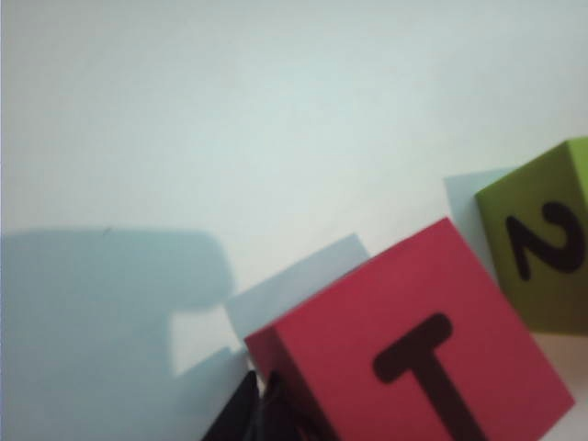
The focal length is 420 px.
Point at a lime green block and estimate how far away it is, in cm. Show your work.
Location: (534, 210)
Endpoints: (531, 161), (531, 328)
Apparent size = 328 - 161 = 167 px
Real size ~ 5.2 cm
Depth = focal length * real size / apparent size = 420 * 5.2 / 167 = 13.1 cm
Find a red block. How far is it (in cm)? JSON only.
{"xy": [411, 349], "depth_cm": 8.5}
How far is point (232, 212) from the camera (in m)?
0.144
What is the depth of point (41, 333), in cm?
13.1
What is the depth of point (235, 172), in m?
0.147
